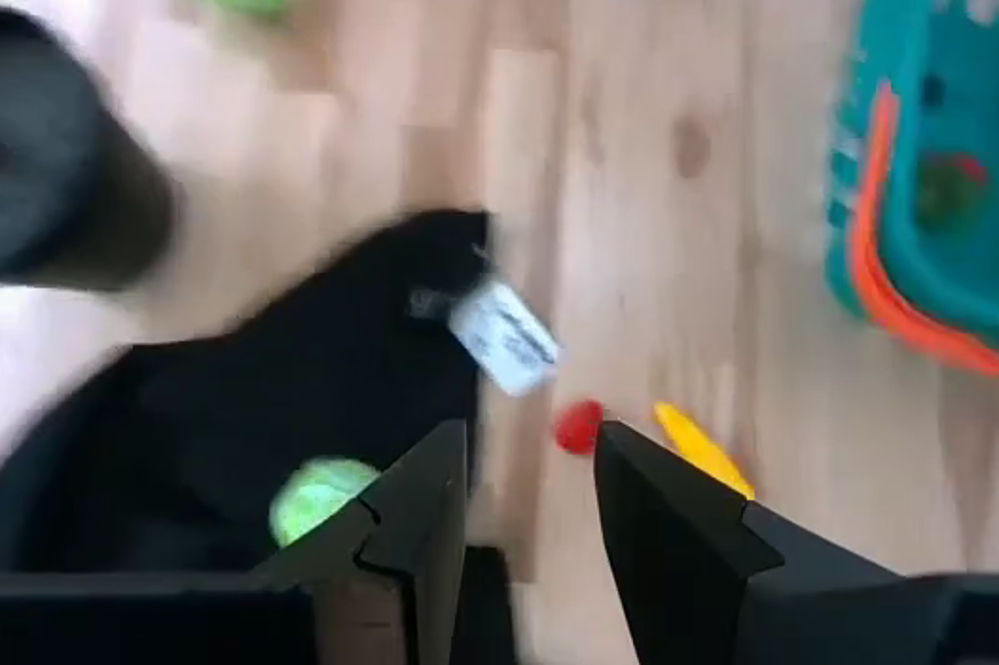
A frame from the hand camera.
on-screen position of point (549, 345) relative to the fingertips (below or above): Above.
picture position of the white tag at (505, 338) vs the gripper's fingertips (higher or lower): Higher.
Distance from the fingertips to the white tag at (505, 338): 0.20 m.
